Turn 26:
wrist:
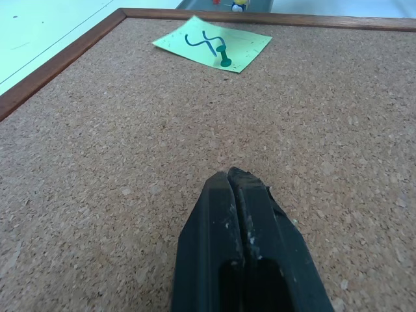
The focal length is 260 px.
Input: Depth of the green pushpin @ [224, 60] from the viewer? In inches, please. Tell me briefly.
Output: Approximately 6.7 in.
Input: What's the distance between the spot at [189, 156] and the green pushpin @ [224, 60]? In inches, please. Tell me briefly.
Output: Looks like 3.3 in.
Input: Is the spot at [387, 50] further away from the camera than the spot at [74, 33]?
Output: No
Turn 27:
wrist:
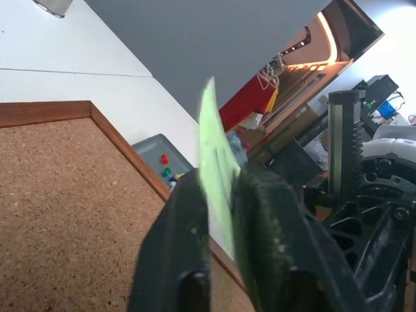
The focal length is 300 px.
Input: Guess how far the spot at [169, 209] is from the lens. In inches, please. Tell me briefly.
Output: Somewhere near 2.9 in.
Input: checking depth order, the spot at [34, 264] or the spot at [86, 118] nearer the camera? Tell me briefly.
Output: The spot at [34, 264], I think.
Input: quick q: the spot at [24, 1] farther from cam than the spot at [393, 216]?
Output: Yes
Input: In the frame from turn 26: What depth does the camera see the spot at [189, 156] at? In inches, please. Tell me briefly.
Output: Its depth is about 4.7 in.
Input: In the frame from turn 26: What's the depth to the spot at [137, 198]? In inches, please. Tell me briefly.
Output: It's roughly 4.2 in from the lens.
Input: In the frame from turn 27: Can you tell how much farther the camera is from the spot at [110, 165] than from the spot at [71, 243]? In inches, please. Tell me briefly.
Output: by 2.9 in
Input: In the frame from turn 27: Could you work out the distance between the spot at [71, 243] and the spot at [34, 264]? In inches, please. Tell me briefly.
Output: About 0.9 in.
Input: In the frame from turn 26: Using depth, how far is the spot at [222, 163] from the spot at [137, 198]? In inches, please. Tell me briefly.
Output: Looks like 1.6 in.
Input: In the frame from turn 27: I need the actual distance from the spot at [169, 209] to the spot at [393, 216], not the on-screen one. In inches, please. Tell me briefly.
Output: Straight line: 3.5 in.
